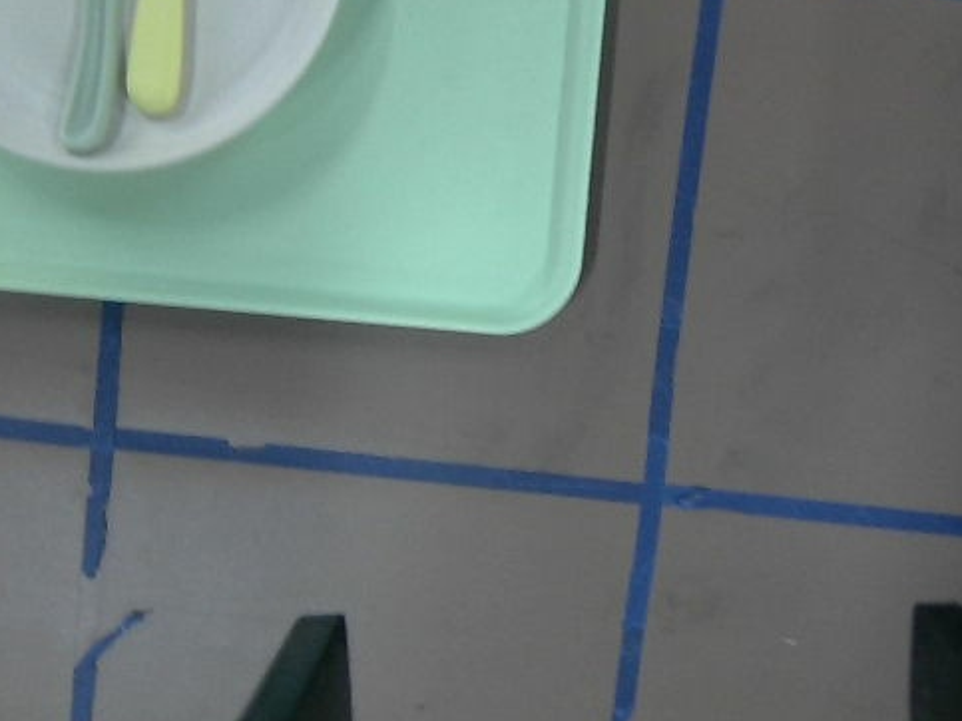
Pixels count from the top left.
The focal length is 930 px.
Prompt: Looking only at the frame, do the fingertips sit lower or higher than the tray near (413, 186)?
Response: lower

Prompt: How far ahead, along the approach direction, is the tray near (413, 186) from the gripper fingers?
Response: ~25 cm

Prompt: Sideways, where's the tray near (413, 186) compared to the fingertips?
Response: 8 cm to the left

